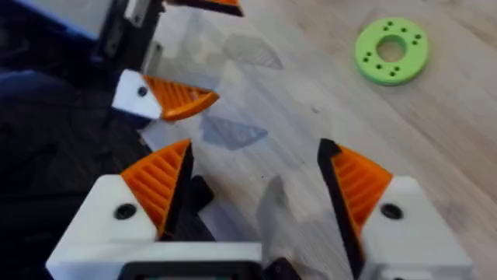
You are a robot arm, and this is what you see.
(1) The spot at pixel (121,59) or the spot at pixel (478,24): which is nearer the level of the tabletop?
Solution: the spot at pixel (478,24)
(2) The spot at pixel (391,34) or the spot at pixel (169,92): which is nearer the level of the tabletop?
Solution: the spot at pixel (391,34)
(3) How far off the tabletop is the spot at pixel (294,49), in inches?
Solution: 0.0 inches
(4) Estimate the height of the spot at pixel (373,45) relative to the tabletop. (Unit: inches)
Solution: 0.8 inches
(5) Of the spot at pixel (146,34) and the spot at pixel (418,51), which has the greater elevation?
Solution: the spot at pixel (146,34)
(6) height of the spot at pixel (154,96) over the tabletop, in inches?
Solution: 7.2 inches
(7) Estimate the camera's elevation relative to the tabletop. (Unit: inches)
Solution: 16.0 inches
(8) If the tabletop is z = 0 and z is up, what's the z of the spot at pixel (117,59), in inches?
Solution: 7.3 inches
